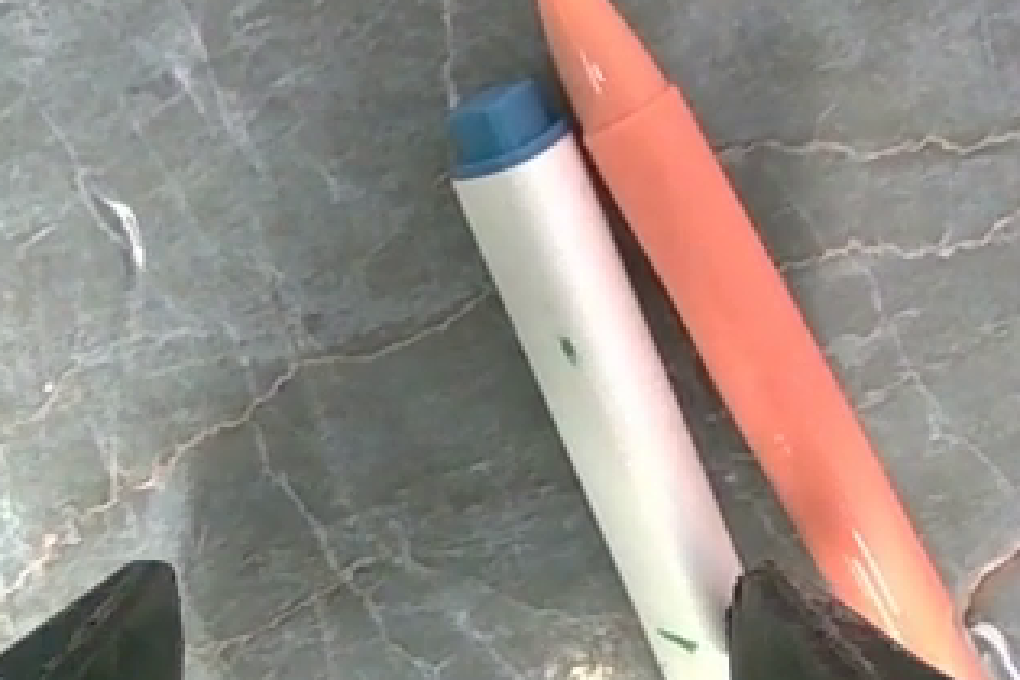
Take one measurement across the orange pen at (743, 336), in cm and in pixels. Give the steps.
Actual size ≈ 1.2 cm
Endpoints: (700, 360), (799, 306)
Size in the image = √((799 - 700)² + (360 - 306)²) = 113 px
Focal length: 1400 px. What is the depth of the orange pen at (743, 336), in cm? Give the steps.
Depth = focal length × actual size / size in the image = 1400 × 1.2 / 113 = 14.9 cm
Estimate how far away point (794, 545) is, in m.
0.164
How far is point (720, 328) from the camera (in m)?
0.149
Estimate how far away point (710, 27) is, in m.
0.146
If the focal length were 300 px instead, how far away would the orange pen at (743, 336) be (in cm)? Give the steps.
Depth = focal length × actual size / size in the image = 300 × 1.2 / 113 = 3.2 cm
